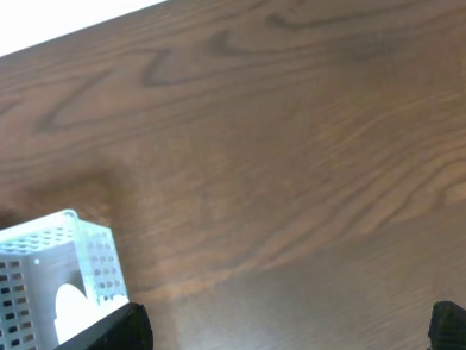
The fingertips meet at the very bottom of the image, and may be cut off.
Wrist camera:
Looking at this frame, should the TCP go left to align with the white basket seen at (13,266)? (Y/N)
Y
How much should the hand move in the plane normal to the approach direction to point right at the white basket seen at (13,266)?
298 mm left, 177 mm down
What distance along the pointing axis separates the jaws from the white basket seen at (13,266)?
274 mm
